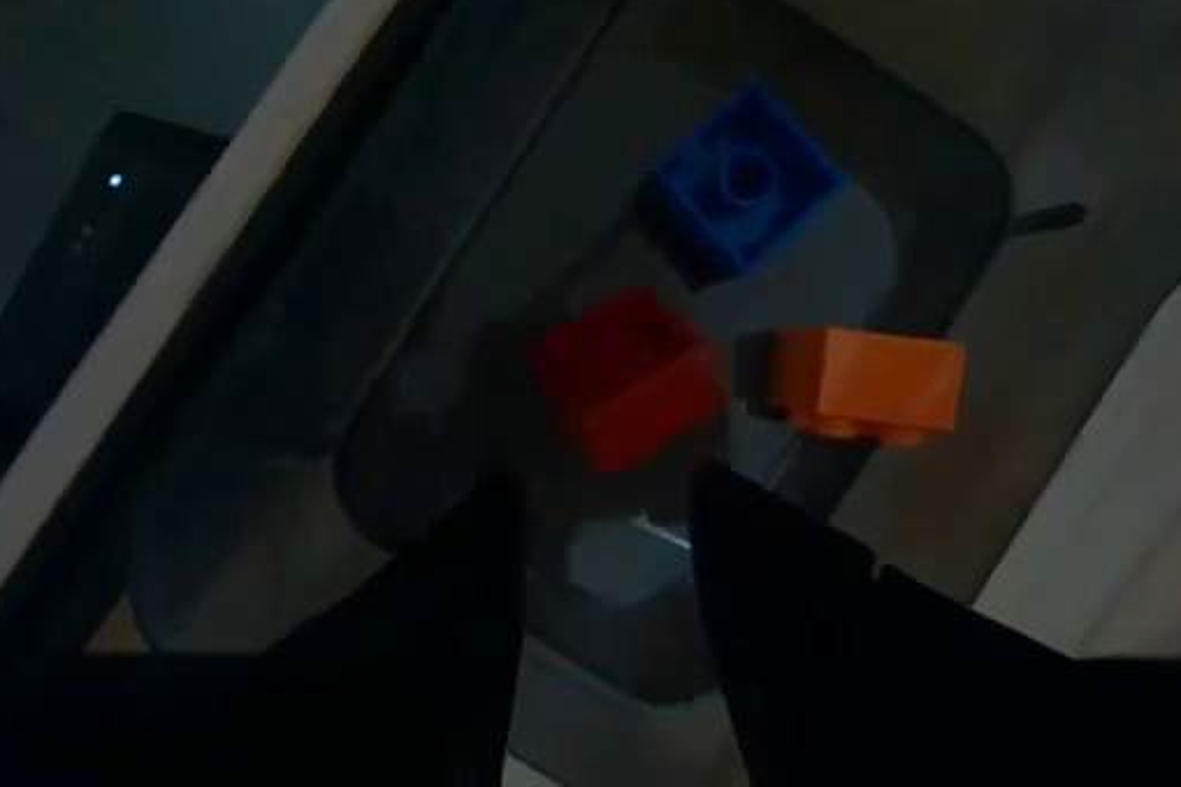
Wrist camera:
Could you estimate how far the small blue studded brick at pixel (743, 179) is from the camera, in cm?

16.9 centimetres

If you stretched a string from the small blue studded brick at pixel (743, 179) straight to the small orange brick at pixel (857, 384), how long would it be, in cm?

5.2 centimetres

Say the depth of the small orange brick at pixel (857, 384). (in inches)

6.3 inches

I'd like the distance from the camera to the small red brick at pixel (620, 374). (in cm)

16.2 centimetres

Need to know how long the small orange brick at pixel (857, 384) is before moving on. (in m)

0.043 metres

